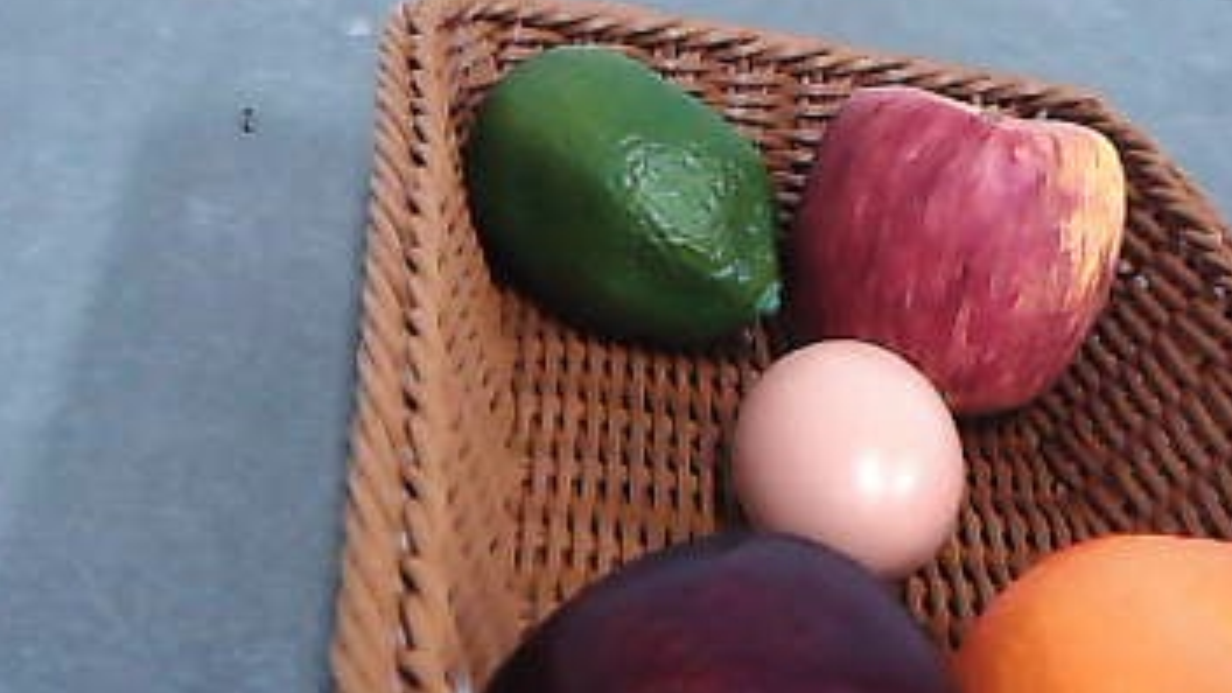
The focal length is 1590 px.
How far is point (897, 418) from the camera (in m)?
0.30
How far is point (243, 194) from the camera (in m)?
0.42
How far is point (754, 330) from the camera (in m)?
0.39
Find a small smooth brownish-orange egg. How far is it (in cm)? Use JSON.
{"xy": [845, 442], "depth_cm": 29.6}
